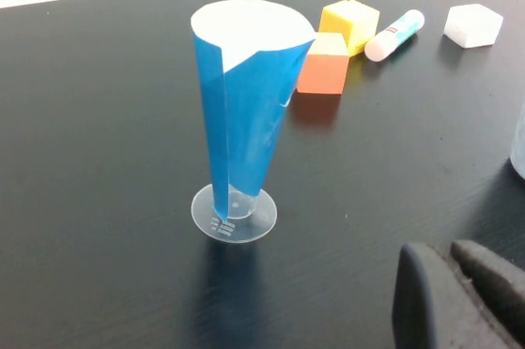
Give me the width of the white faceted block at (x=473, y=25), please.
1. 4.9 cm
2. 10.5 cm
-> 1
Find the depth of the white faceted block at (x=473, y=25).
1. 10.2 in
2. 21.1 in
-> 2
